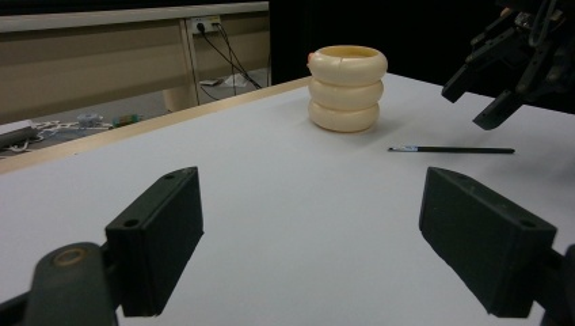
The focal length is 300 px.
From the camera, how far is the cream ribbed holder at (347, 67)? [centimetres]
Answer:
It's roughly 36.3 cm from the lens.
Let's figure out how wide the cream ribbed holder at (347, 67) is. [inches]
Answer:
Around 4.0 in, I'd say.
